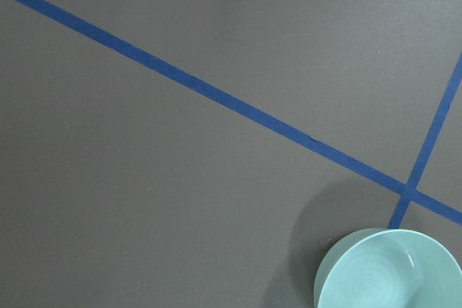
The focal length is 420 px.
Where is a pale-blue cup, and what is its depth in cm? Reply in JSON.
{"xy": [377, 270], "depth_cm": 34.7}
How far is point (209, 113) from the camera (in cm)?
33.4
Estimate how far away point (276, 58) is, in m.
0.344
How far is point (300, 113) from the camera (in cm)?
34.6
